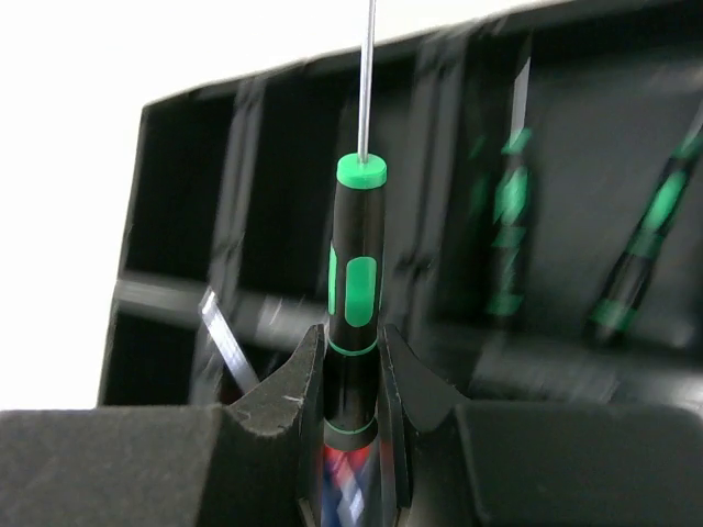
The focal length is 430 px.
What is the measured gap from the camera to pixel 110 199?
480mm

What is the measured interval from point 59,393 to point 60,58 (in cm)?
39.5

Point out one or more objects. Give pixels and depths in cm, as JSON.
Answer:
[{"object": "tiny screwdriver", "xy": [356, 295], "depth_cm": 10.2}]

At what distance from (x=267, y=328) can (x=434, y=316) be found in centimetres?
9.3

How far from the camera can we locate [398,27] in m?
0.297

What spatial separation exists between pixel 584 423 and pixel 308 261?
10.47 inches

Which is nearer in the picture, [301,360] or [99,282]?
[301,360]

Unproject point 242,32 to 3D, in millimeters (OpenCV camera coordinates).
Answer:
(-101, -205, 376)

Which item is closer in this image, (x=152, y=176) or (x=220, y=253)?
(x=220, y=253)

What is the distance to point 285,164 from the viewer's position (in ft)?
0.884

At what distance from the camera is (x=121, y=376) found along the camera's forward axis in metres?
0.316

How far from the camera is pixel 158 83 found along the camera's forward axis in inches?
17.82

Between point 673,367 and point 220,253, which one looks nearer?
point 673,367

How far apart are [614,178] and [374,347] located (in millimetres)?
173

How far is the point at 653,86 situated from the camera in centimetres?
21.0

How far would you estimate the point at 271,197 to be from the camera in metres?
0.263

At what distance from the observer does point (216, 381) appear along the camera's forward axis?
0.245m

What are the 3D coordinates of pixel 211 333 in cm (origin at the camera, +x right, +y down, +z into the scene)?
(-8.1, 3.7, 24.0)
